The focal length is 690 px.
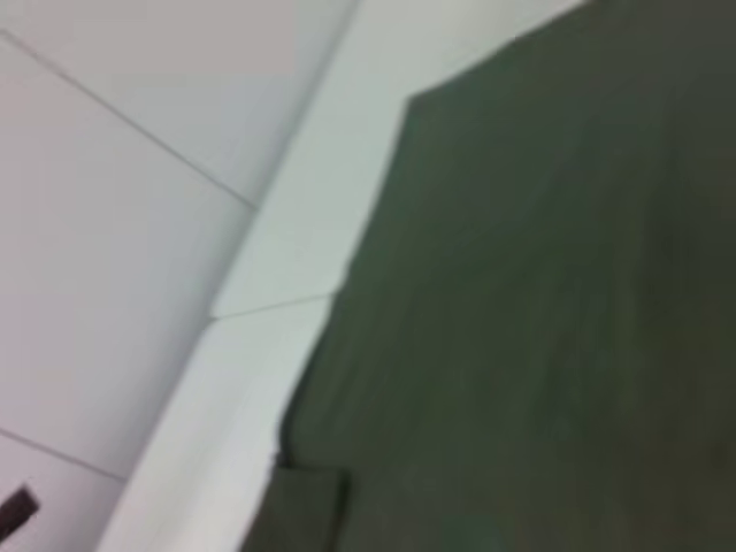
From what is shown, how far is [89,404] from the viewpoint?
0.877m

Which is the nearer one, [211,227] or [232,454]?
[232,454]

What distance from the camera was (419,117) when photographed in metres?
0.751

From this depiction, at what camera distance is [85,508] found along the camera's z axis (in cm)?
86.9

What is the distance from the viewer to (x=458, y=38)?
0.784 m

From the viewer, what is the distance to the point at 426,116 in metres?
0.740

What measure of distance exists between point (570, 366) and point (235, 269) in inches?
23.93

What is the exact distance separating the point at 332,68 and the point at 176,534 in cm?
71.2

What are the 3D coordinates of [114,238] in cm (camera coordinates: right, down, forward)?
(-33.5, -5.0, 90.2)

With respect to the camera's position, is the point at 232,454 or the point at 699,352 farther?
the point at 232,454

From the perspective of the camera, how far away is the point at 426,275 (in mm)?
578

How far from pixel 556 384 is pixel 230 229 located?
26.89 inches

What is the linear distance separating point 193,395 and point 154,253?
22.5cm

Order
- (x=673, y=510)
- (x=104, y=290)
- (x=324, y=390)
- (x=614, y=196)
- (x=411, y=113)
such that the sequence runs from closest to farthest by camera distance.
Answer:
(x=673, y=510), (x=614, y=196), (x=324, y=390), (x=411, y=113), (x=104, y=290)

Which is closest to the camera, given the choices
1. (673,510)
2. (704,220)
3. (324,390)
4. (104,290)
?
(673,510)

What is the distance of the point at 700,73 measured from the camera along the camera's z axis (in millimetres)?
461

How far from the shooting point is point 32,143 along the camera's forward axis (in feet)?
2.771

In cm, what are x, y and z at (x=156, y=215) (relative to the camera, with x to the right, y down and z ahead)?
(-29.2, -8.3, 93.8)

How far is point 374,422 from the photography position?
0.524 metres

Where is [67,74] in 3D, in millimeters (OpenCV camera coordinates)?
(-382, -253, 873)

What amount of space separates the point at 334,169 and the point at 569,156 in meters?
0.394

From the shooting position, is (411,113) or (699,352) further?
(411,113)
